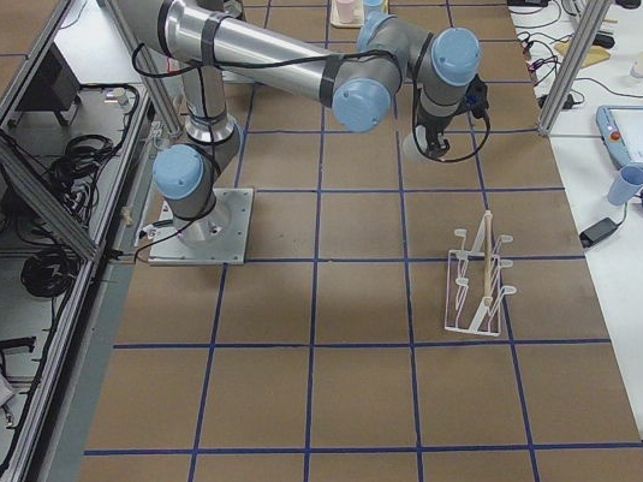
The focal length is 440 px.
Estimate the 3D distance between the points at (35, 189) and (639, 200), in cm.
205.4
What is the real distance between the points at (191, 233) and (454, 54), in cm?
78.8
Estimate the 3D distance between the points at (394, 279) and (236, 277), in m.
0.414
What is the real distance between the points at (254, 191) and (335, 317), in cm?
47.3
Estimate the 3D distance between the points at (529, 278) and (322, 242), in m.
0.555
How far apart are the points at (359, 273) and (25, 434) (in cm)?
140.3
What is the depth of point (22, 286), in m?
1.869
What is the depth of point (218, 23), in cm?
66.3
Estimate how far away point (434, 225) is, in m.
1.237
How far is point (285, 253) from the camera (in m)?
1.196
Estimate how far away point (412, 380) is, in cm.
102.3
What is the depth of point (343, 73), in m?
0.640
